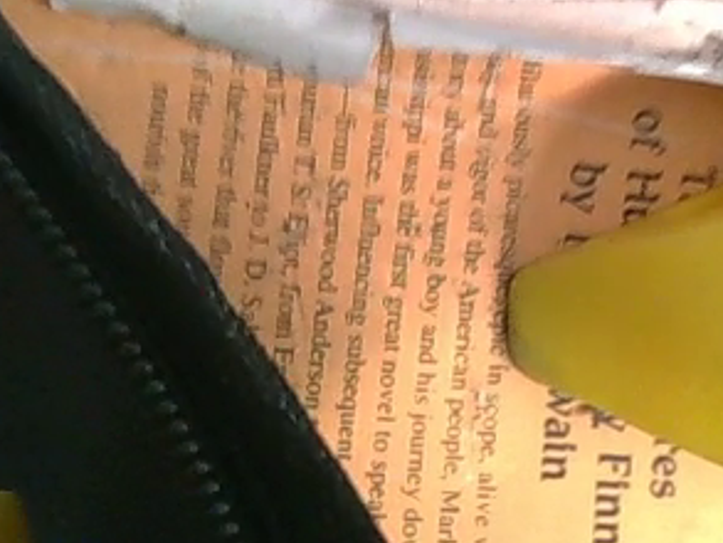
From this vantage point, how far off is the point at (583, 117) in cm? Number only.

13.5

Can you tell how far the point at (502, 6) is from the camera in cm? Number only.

12.8

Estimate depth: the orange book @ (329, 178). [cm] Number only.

13.3

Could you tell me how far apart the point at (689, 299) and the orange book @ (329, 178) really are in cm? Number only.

5.0

